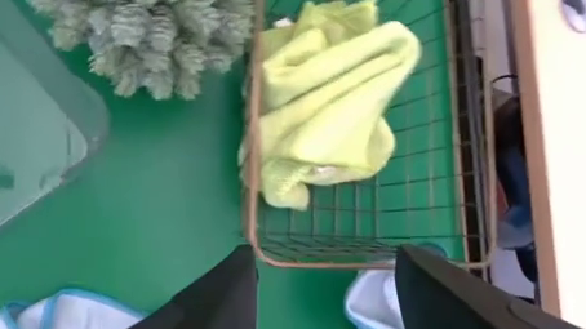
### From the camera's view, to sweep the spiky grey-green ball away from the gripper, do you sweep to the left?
Yes.

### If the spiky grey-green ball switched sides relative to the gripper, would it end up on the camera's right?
Yes.

